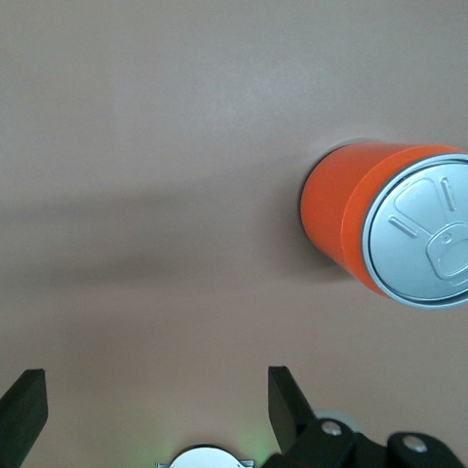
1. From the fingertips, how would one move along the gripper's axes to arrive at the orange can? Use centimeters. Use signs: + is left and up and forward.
[-23, +6, +22]
